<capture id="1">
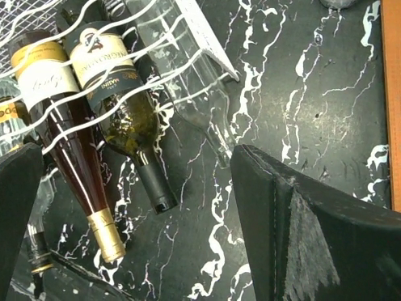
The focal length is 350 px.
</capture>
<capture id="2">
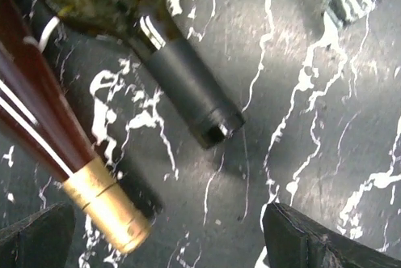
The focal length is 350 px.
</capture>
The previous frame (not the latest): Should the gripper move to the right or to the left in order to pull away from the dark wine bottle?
right
